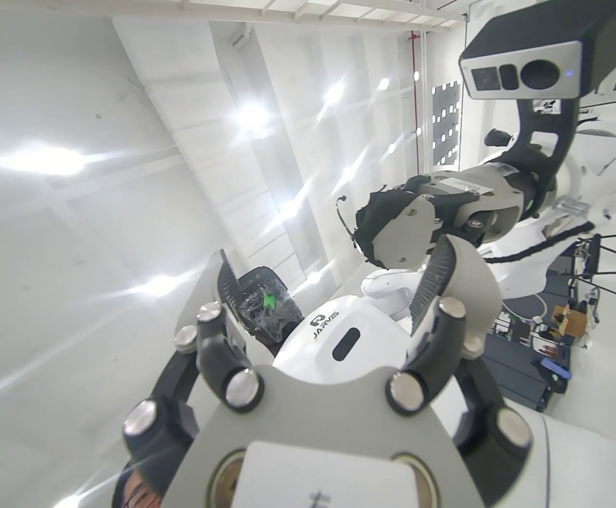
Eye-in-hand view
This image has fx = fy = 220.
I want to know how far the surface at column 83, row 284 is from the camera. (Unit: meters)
2.77 m.
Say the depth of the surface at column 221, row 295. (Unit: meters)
0.09 m.
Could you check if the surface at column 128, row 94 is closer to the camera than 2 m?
No.
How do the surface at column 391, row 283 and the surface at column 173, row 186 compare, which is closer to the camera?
The surface at column 391, row 283.
